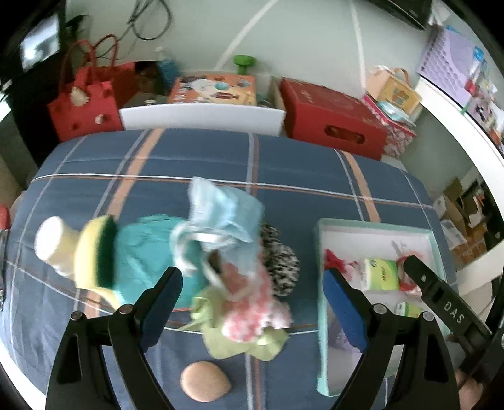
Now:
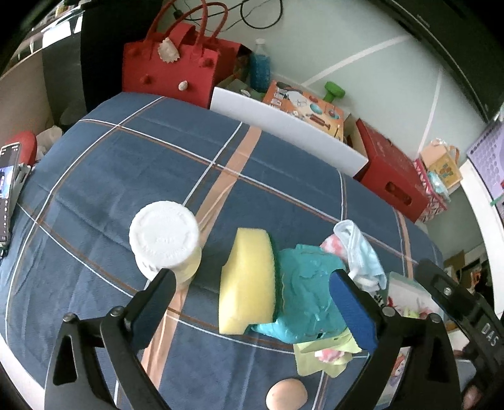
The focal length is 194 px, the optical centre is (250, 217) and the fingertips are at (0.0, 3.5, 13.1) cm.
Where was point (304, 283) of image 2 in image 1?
[131, 251]
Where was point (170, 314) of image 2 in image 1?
[92, 304]
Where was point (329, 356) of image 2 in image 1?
[239, 335]
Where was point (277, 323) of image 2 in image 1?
[116, 292]
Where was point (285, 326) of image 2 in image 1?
[120, 292]
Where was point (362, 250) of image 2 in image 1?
[216, 203]
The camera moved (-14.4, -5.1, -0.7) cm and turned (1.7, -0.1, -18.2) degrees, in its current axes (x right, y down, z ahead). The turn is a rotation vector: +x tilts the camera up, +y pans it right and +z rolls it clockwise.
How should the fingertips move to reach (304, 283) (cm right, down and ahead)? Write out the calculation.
Same point in image 1: (131, 251)
Lens distortion: too large to triangulate
Depth by eye ~ 14.2 cm
Right of the camera ~ 4.2 cm
Down from the camera ~ 5.2 cm
Offset = (right, down, depth) - fingertips = (4.2, 5.2, 14.2) - (0.0, 3.5, 13.1) = (4.2, 1.7, 1.1) cm
If I closed now, would that point be between the fingertips? no
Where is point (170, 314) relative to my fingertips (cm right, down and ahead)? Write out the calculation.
Same point in image 1: (92, 304)
Lens distortion: too large to triangulate
Depth by eye ~ 17.1 cm
Right of the camera ~ -8.4 cm
Down from the camera ~ 10.1 cm
Offset = (right, down, depth) - fingertips = (-8.4, 10.1, 17.1) - (0.0, 3.5, 13.1) = (-8.4, 6.6, 4.0) cm
If I closed now, would that point be between the fingertips? no
